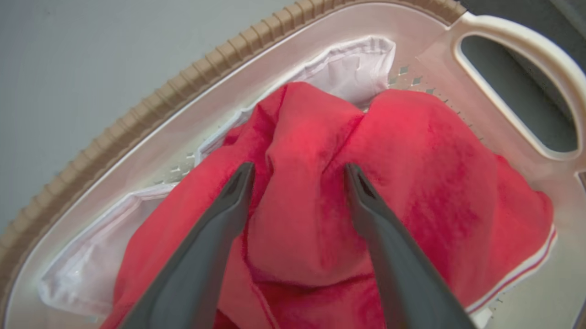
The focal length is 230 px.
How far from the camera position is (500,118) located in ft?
0.45

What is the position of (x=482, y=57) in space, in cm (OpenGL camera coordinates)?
(10.9, 5.8, -12.4)

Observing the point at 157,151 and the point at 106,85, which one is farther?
the point at 106,85

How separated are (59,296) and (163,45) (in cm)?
24.8

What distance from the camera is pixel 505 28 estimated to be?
108 mm

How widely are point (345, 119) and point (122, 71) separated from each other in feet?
0.86

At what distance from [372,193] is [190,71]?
0.09 m

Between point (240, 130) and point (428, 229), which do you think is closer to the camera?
point (428, 229)

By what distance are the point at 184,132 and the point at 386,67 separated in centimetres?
13.0

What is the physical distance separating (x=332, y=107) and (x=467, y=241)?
89 millimetres

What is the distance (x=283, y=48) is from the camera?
4.69 inches

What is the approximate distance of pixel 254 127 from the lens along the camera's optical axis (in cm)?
12.4

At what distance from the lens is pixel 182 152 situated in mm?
121

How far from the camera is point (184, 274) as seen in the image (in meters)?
0.06

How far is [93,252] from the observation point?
0.10m

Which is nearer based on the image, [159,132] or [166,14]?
[159,132]

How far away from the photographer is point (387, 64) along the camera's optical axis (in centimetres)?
14.5

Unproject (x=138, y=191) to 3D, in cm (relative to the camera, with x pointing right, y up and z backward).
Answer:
(-8.2, -1.8, -11.4)

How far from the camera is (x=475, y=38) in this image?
120 mm

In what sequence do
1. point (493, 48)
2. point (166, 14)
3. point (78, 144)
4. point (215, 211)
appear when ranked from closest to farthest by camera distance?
point (215, 211), point (493, 48), point (78, 144), point (166, 14)

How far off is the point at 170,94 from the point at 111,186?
0.174ft

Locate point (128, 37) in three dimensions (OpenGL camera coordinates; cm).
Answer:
(-18.9, 13.7, -24.2)

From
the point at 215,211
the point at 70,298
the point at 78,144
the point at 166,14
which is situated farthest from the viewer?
the point at 166,14
